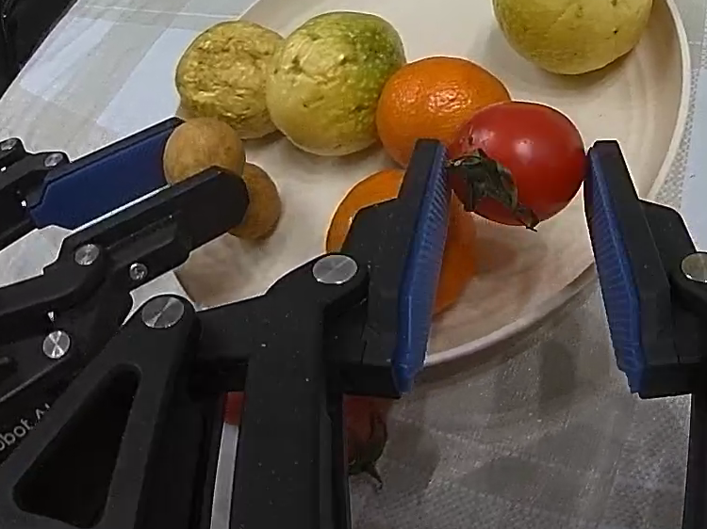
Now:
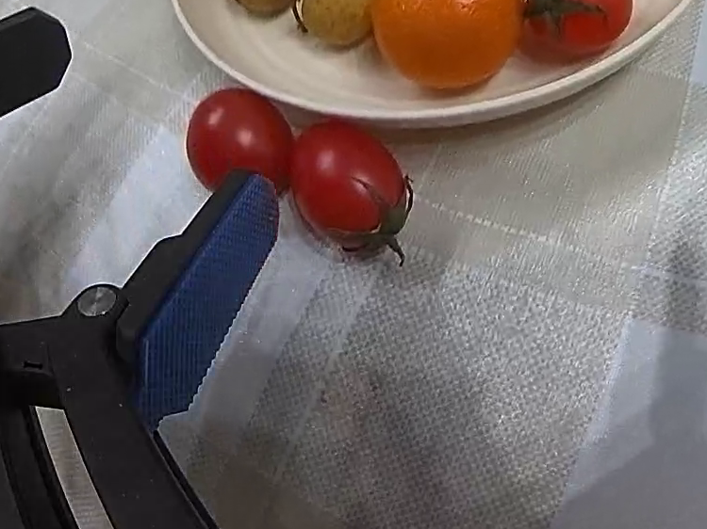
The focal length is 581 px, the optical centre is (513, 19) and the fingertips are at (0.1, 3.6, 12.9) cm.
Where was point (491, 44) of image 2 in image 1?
[437, 286]
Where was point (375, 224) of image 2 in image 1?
[354, 457]
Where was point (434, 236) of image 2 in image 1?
[416, 454]
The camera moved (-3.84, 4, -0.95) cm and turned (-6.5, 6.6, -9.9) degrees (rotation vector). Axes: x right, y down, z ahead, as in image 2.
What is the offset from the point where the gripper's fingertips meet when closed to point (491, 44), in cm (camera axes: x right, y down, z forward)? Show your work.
Same point in image 1: (437, 286)
Lens distortion: noticeable, but triangulation still works here
Corrected for the turn = (437, 286) rotated by (6.5, -6.6, 9.9) degrees = (334, 194)
Shift in x = 334 - 491 = -157 px
Pixels from centre = 334 - 513 = -179 px
Depth = (focal length * move right - pixels from centre * move ahead) / shift = (581 * (-3.84) - (-179) * (-0.95)) / (-157) = (-2231.04 - 170.05) / (-157) = -2401.09 / (-157) = 15.3 cm
Right of the camera = (x - centre x) * depth / focal length = (491 - 513) * 15.3 / 581 = -0.6 cm
Down from the camera = (y - centre y) * depth / focal length = (44 - 19) * 15.3 / 581 = 0.7 cm
Offset = (right, down, depth) - fingertips = (-0.6, 0.7, 15.3) - (0.1, 3.6, 12.9) = (-0.7, -2.9, 2.4) cm
Between the fingers? no
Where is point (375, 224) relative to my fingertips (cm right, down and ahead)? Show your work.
Same point in image 1: (354, 457)
Lens distortion: too large to triangulate
Depth: about 12.2 cm
Right of the camera: about -3.1 cm
Down from the camera: about 4.6 cm
Offset = (right, down, depth) - fingertips = (-3.1, 4.6, 12.2) - (0.1, 3.6, 12.9) = (-3.2, 1.0, -0.7) cm
Between the fingers? maybe
